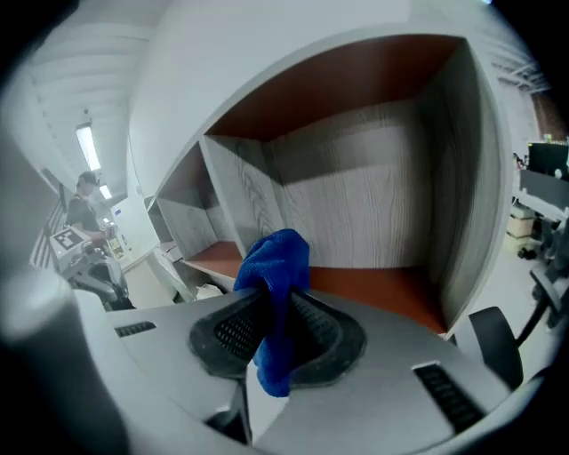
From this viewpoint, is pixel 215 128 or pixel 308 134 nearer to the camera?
pixel 215 128

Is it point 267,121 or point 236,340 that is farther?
point 267,121

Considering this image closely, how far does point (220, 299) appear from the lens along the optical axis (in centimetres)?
7.1

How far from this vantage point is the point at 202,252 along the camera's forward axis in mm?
381

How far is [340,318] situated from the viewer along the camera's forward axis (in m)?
0.06

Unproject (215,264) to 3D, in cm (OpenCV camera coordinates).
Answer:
(-16.4, 9.7, 29.2)

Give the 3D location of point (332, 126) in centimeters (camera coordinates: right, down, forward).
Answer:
(7.2, -14.6, 17.0)

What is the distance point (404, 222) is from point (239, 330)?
0.25 metres

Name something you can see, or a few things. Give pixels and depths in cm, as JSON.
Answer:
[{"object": "blue cloth", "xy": [278, 284], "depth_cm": 9.8}]

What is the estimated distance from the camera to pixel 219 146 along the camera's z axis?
0.454 ft

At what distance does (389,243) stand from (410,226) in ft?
0.14

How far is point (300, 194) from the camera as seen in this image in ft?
0.79

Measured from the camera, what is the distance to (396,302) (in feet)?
0.47

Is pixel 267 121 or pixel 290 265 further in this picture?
pixel 267 121

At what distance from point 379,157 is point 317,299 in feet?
0.66

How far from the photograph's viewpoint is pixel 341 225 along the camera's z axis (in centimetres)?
22.6

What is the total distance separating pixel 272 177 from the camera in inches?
8.96
